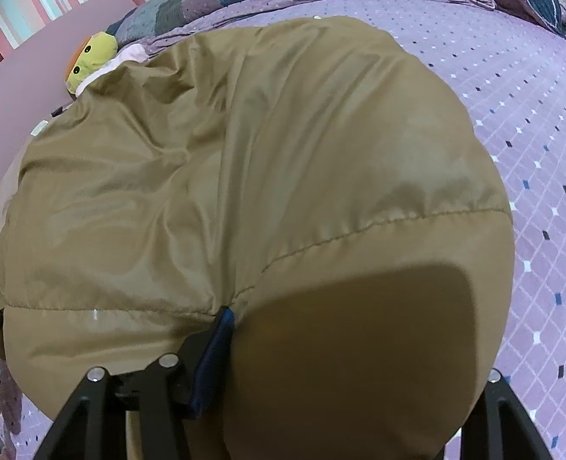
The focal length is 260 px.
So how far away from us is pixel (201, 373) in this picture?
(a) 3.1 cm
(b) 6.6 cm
(b)
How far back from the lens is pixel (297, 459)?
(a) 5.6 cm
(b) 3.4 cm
(a)
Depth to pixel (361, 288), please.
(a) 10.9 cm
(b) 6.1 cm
(b)
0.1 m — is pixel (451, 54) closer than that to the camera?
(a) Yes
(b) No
(b)
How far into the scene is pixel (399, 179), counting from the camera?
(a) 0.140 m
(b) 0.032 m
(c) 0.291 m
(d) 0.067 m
(d)
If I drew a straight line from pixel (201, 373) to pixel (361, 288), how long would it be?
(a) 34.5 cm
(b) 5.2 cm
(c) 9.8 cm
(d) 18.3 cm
(b)
